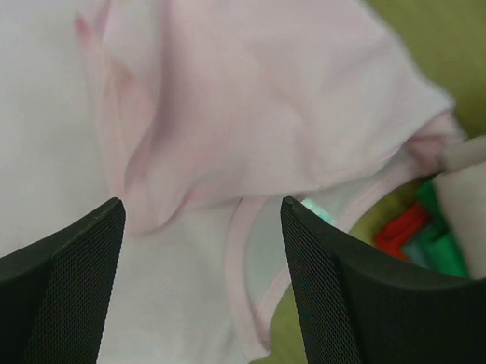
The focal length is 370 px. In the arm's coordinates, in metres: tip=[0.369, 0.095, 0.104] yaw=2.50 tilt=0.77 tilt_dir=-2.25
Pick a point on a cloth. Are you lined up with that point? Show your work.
Cloth: pixel (475, 196)
Spot straight below the gripper: (201, 173)
Gap right in the image ≈ 0.130 m
Gap up in the image ≈ -0.004 m
Image right, in the arm's axes = (cos(yaw), sin(yaw)) = (cos(2.50), sin(2.50)) = (-0.801, 0.598)
Image up, in the arm's axes = (-sin(yaw), cos(yaw)) = (-0.598, -0.801)
Move = gap right × image right + gap up × image up = 0.130 × (-0.801, 0.598) + (-0.004) × (-0.598, -0.801) = (-0.102, 0.081) m
Target = tip + move = (0.369, 0.095) + (-0.102, 0.081) = (0.267, 0.176) m
Length of the move = √((-0.102)² + 0.081²) = 0.130 m
Lined up (within 0.02 m)? 0.130 ≥ 0.02, so no
